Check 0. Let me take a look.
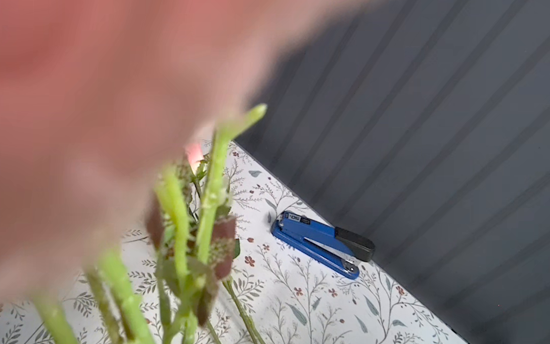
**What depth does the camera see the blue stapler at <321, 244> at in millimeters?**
562 mm.

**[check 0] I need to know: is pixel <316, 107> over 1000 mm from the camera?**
no

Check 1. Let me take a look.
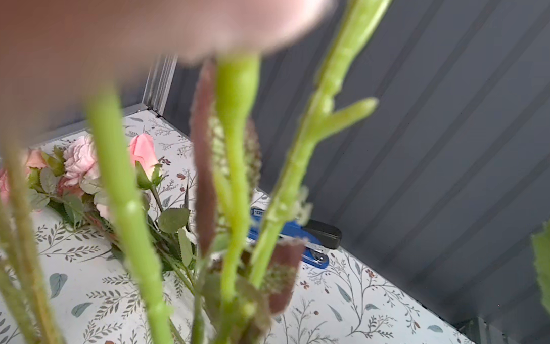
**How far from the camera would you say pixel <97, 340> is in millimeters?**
306 mm, roughly.

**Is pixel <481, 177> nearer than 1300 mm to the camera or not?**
yes

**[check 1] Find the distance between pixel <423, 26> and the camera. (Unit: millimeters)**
Looks like 553 mm.

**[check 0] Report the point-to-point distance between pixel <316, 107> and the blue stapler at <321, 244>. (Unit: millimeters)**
That's roughly 255 mm.

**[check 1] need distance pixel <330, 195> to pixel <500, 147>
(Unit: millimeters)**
249 mm or so.

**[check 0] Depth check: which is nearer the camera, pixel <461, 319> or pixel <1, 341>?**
Pixel <1, 341>, I think.

